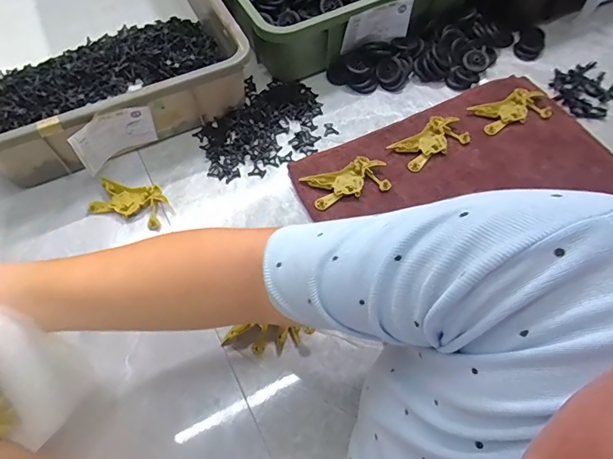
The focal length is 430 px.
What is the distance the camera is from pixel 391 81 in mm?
640

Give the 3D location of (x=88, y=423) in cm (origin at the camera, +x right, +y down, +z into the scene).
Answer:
(-20.3, 18.1, 40.4)

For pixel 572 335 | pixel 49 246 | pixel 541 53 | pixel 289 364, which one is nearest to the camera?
pixel 572 335

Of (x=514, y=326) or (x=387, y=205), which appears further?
(x=387, y=205)

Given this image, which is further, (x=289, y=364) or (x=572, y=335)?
(x=289, y=364)

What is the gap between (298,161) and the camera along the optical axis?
572mm

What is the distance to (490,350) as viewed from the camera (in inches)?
8.91

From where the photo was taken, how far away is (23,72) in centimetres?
64.0

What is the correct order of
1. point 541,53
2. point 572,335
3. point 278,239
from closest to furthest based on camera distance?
point 572,335 → point 278,239 → point 541,53

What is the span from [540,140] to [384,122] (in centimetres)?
20.8

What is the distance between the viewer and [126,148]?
23.38 inches

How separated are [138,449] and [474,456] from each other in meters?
0.319

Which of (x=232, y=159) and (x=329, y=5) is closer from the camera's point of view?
(x=232, y=159)

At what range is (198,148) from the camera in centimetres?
59.9

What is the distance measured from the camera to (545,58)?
668 millimetres

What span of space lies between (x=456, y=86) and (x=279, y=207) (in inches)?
13.06

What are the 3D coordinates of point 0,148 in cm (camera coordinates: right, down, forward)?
(-34.7, -9.2, 49.1)

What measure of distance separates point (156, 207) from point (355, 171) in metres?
0.256

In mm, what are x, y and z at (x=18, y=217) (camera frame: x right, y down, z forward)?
(-364, -15, 548)

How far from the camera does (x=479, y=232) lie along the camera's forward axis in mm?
236

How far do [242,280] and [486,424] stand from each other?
8.10 inches

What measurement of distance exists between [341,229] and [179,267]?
13.3 cm

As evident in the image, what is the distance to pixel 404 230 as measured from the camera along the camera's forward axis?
275 millimetres
